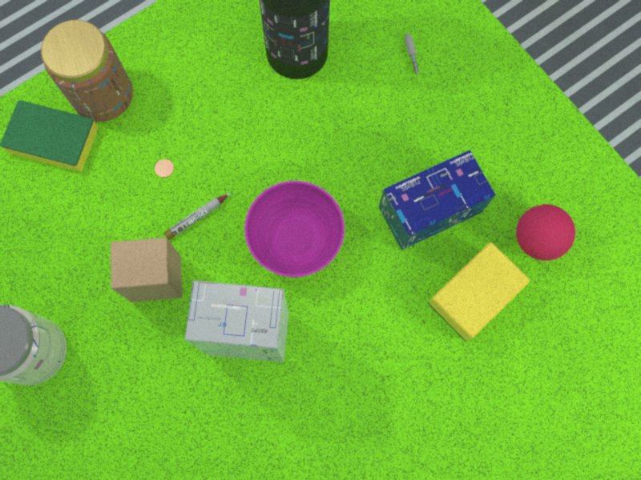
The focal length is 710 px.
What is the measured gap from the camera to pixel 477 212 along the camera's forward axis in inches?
36.26

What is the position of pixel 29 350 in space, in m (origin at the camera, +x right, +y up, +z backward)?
(-0.322, -0.123, -0.779)

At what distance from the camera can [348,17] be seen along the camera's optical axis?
101.5 cm

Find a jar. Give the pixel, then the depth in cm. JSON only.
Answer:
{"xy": [86, 70], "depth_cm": 84.9}

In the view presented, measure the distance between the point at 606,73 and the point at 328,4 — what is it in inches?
49.90

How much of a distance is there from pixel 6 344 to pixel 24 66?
1311mm

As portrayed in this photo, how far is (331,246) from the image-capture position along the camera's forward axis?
0.904 metres

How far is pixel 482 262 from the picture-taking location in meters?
0.882

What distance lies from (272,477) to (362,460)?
0.111m

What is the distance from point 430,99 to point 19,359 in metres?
0.620

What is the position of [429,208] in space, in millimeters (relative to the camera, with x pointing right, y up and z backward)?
(133, 39, -862)

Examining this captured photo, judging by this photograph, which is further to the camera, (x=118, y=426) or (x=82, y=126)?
(x=82, y=126)

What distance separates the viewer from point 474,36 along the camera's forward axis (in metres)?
1.009

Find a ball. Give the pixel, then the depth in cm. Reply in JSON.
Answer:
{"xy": [546, 232], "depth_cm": 86.2}

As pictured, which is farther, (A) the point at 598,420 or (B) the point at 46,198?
(B) the point at 46,198

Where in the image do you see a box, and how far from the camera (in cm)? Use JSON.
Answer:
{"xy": [435, 199], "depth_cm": 86.4}

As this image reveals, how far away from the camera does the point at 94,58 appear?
85.3cm

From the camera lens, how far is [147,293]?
0.859 meters

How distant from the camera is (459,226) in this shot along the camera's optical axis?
936mm
